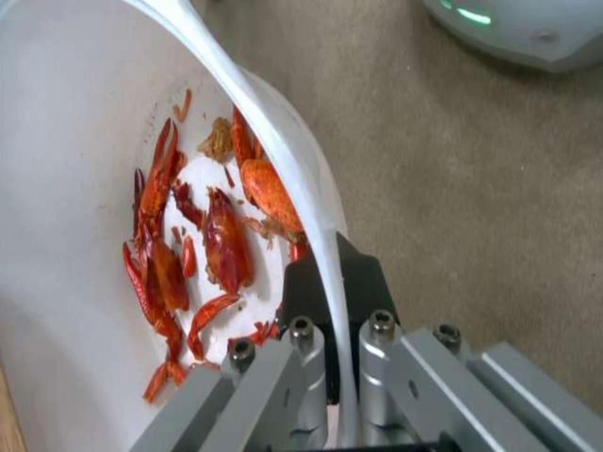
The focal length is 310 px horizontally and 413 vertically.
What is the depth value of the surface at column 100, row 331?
The surface at column 100, row 331 appears at a camera distance of 21.3cm.

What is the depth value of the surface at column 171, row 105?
The surface at column 171, row 105 appears at a camera distance of 20.0cm.

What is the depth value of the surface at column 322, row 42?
The surface at column 322, row 42 appears at a camera distance of 89.8cm.

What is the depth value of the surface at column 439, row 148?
The surface at column 439, row 148 appears at a camera distance of 71.8cm.

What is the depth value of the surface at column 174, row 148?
The surface at column 174, row 148 appears at a camera distance of 20.9cm.

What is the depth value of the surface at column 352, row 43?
The surface at column 352, row 43 appears at a camera distance of 84.3cm.

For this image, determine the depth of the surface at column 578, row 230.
The surface at column 578, row 230 appears at a camera distance of 57.8cm.

